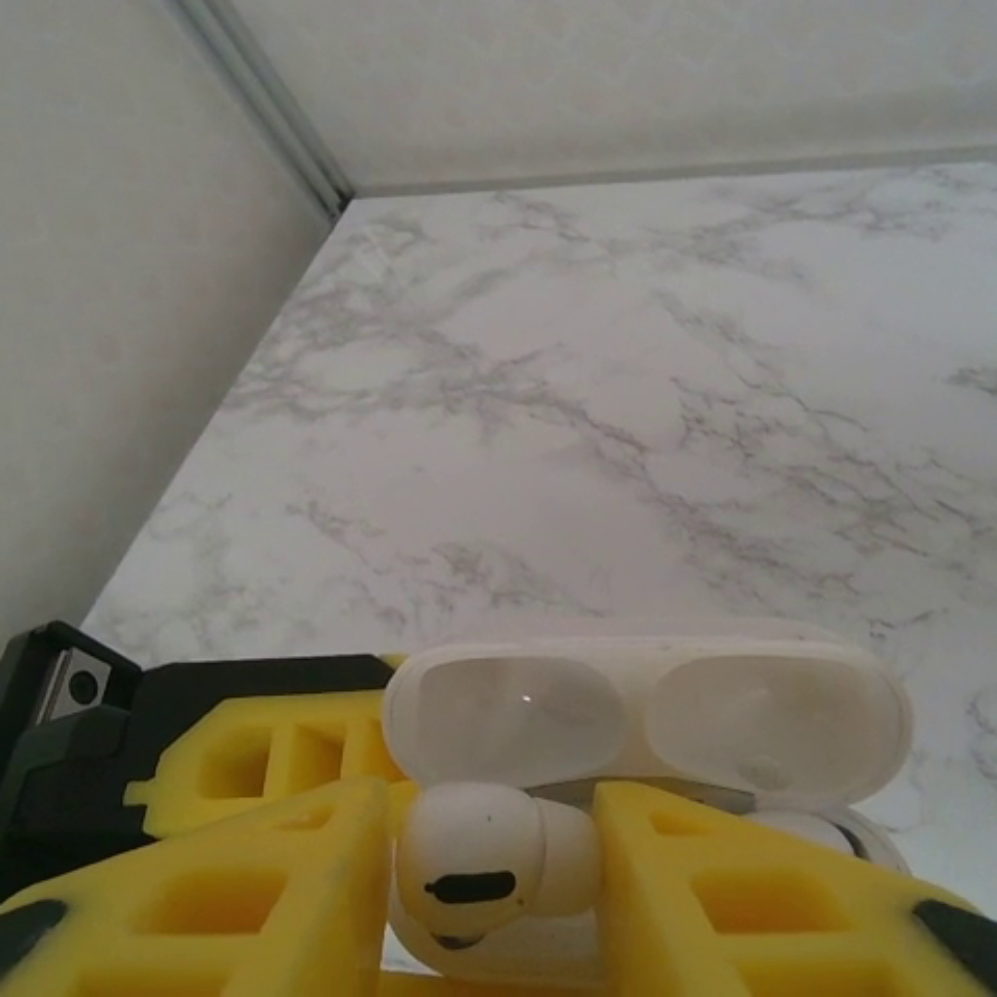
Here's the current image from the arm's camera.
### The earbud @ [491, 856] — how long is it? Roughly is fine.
approx. 2 cm

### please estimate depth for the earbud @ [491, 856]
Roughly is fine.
approx. 8 cm

